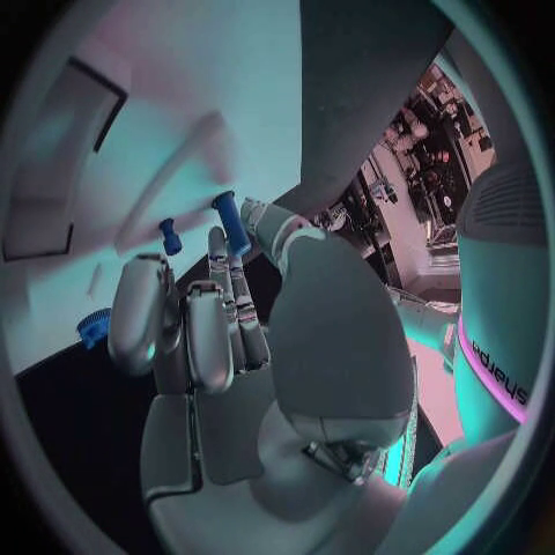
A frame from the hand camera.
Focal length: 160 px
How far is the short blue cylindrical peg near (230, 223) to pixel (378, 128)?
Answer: 9.4 in
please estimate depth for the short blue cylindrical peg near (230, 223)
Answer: 4.6 in
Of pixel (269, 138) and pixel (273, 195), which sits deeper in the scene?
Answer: pixel (273, 195)
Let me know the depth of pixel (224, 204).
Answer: 4.6 in
